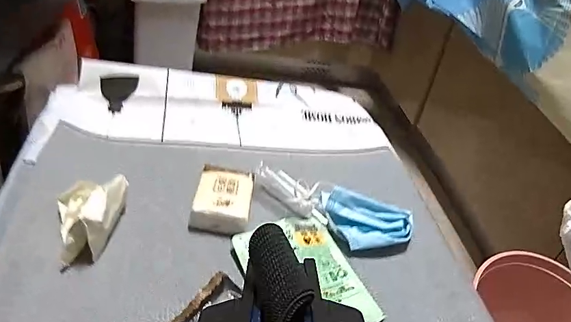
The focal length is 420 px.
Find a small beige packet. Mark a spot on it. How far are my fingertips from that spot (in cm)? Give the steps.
Where the fingertips would meet: at (282, 274), depth ≈ 13.1 cm
Small beige packet: at (221, 199), depth ≈ 38.8 cm
Ahead = object depth − fingertip depth = 38.8 − 13.1 = 25.7 cm
Right of the fingertips ≈ -5.7 cm
Down from the fingertips ≈ -0.3 cm
Distance = √(ahead² + right² + down²) = √(25.7² + (-5.7)² + (-0.3)²) = 26.3 cm
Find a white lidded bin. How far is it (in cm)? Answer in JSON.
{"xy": [168, 20], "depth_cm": 100.3}
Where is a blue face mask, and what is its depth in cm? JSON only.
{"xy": [367, 226], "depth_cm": 40.4}
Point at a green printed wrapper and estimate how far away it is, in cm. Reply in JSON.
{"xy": [336, 274], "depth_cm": 37.0}
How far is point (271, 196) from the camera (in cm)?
44.2
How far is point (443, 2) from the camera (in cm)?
86.8
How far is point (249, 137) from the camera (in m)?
0.528
